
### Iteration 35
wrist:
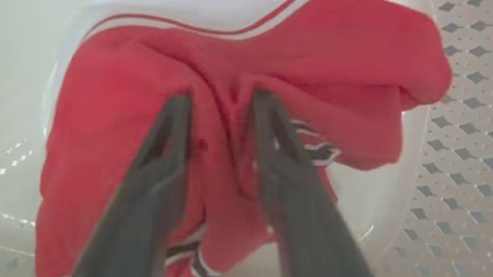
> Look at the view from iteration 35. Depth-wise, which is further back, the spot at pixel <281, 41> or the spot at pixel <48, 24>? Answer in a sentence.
As for the spot at pixel <281, 41> and the spot at pixel <48, 24>, the farther away is the spot at pixel <48, 24>.

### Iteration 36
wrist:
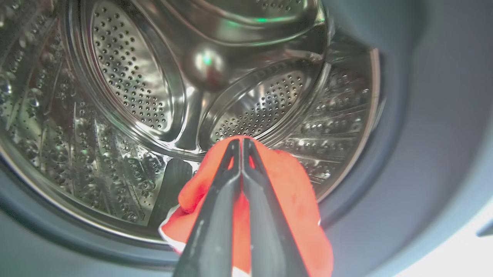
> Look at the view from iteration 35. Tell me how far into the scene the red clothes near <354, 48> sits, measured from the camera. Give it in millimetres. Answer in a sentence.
The camera sees the red clothes near <354, 48> at a depth of 139 millimeters.
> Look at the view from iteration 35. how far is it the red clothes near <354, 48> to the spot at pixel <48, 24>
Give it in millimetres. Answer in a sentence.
The distance separating the red clothes near <354, 48> and the spot at pixel <48, 24> is roughly 175 millimeters.
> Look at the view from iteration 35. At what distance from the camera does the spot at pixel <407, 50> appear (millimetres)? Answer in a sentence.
The scene depth at the spot at pixel <407, 50> is 140 millimeters.
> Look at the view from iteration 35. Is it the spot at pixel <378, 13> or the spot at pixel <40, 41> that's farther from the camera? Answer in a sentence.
Of the two, the spot at pixel <378, 13> and the spot at pixel <40, 41>, the farther is the spot at pixel <40, 41>.
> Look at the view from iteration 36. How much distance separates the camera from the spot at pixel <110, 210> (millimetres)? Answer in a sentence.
From the look of it, the spot at pixel <110, 210> is 237 millimeters from the camera.
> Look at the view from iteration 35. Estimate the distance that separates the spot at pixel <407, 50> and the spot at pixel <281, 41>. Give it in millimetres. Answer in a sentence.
The distance separating the spot at pixel <407, 50> and the spot at pixel <281, 41> is roughly 43 millimeters.
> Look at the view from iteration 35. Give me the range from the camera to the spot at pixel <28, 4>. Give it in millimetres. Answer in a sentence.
The photo places the spot at pixel <28, 4> at a depth of 223 millimeters.
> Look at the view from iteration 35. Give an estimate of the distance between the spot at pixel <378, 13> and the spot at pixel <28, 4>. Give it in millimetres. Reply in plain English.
Straight-line distance, the spot at pixel <378, 13> to the spot at pixel <28, 4>: 187 millimeters.
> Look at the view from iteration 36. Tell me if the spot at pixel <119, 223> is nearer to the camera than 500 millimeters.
Yes.
